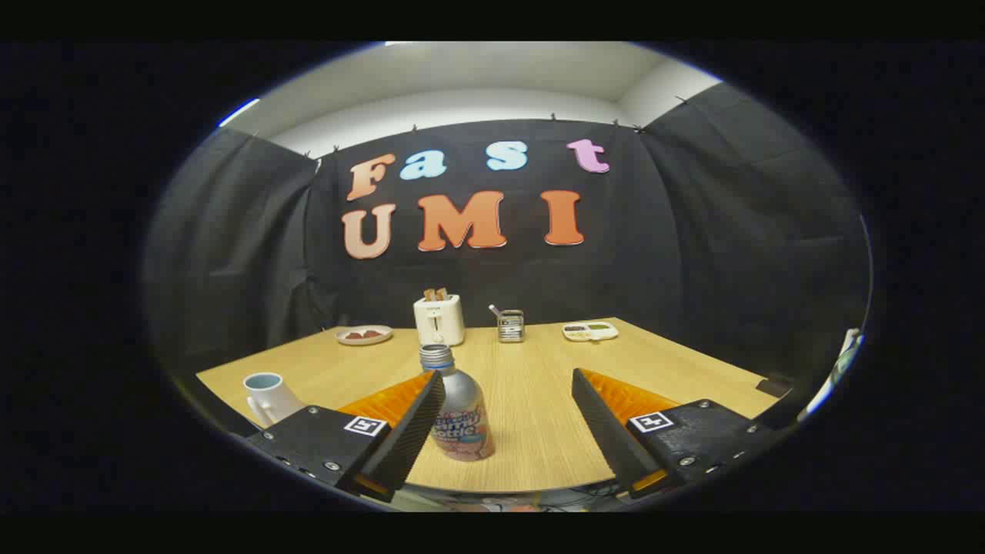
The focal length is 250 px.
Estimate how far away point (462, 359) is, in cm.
56.6
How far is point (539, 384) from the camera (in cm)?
40.6
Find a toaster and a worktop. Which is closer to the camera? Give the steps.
Toaster: pixel (438, 319), depth ~ 65.0 cm
Worktop: pixel (539, 385), depth ~ 40.3 cm
Depths: 40.3 < 65.0
Closer: worktop
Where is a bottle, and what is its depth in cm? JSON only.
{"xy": [460, 415], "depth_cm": 18.1}
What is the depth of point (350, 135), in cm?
94.7
